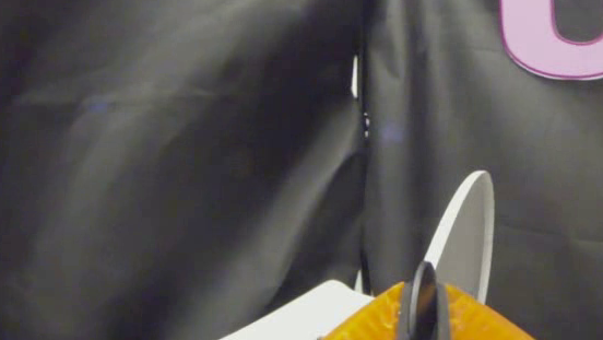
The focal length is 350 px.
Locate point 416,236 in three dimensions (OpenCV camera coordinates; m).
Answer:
(0.180, 0.128, 0.545)

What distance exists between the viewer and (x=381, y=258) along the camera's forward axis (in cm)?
53.5

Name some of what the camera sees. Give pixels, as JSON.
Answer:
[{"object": "white toilet lid", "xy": [468, 233]}]

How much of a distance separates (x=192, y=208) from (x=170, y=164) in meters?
0.06

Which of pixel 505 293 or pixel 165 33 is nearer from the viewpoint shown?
pixel 165 33

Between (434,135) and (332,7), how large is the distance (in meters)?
0.30

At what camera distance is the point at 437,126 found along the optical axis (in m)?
0.55

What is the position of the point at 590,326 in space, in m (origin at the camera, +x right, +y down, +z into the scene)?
(0.443, 0.341, 0.394)

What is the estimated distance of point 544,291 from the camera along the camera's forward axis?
0.45 metres

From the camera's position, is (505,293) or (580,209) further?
(505,293)

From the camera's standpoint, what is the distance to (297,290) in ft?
1.52

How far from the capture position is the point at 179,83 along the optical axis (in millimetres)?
387

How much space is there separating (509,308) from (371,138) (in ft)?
1.36

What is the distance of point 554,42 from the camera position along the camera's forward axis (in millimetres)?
423

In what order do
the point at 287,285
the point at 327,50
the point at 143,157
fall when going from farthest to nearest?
the point at 327,50, the point at 287,285, the point at 143,157

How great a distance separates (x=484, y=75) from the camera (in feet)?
1.66

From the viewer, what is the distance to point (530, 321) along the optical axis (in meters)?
0.46

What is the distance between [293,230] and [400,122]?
0.845 feet
